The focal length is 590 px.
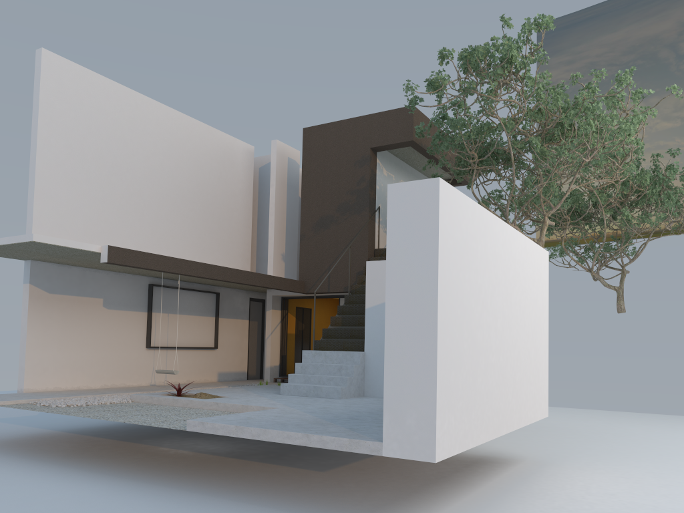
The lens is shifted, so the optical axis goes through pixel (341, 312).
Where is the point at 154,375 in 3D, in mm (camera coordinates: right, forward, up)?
(-3796, 11949, -1273)

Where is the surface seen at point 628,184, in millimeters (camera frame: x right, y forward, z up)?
(7380, 15206, 3289)

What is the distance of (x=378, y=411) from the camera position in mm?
7455

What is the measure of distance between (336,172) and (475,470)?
24.6ft

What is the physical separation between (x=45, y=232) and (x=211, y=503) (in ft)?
21.3

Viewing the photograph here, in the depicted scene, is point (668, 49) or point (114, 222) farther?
point (668, 49)

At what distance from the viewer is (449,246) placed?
510cm

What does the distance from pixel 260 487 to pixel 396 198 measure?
3.48 metres

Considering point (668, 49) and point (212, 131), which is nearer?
point (212, 131)

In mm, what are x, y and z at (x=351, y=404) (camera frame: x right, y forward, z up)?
(127, 8320, -1301)

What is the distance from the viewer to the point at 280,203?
46.8 ft

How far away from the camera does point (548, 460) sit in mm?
8472

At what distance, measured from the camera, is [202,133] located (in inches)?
519

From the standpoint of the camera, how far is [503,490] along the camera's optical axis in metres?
6.60

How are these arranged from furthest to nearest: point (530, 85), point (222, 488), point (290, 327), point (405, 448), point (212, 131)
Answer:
1. point (290, 327)
2. point (212, 131)
3. point (530, 85)
4. point (222, 488)
5. point (405, 448)

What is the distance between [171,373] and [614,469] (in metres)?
7.07

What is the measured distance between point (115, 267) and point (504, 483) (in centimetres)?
748

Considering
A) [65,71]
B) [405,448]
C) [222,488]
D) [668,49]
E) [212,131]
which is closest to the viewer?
[405,448]

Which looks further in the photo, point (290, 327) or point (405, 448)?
point (290, 327)

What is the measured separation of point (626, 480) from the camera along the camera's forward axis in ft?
23.8

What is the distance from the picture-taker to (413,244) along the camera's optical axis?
16.4ft

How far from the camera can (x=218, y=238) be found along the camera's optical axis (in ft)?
44.5

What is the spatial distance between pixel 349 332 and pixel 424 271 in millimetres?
5562
